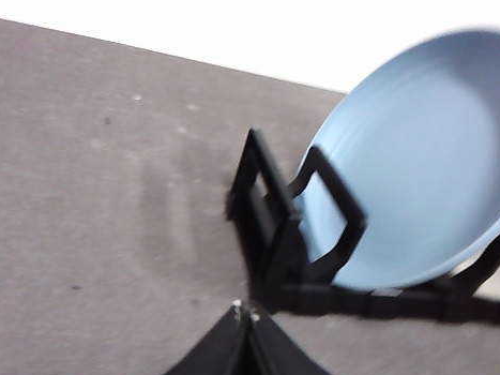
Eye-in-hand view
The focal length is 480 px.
> How far forward must the end effector still travel before its fingertips draw level with the blue plate at (438,143)? No need to be exact.
238mm.
> What direction, left or right, puts the gripper in line with the blue plate at (438,143)?
Right.
